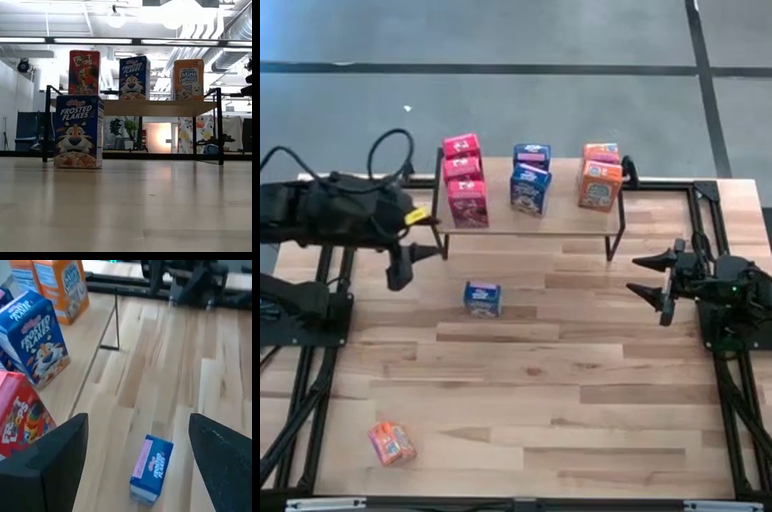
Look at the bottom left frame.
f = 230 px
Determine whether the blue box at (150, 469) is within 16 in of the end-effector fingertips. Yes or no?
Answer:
Yes
